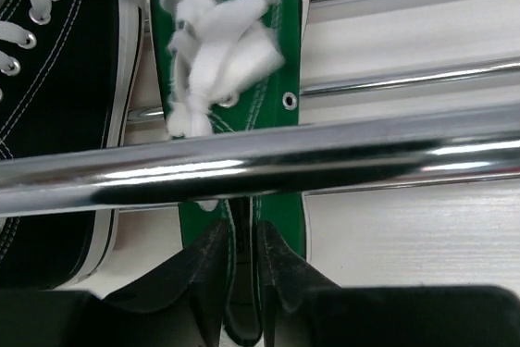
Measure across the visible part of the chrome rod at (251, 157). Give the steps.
Physical size ~ 1.8 cm
Edges: (249, 132), (256, 192)
Apparent size = sqrt((256 - 249)**2 + (192 - 132)**2) = 60 px
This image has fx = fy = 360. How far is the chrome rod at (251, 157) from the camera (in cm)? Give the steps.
Depth = focal length * physical size / apparent size = 360 * 1.8 / 60 = 10.8 cm
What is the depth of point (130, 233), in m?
0.259
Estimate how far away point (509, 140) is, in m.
0.095
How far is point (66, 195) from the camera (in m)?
0.112
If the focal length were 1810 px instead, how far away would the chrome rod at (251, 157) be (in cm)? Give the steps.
Depth = focal length * physical size / apparent size = 1810 * 1.8 / 60 = 54.3 cm
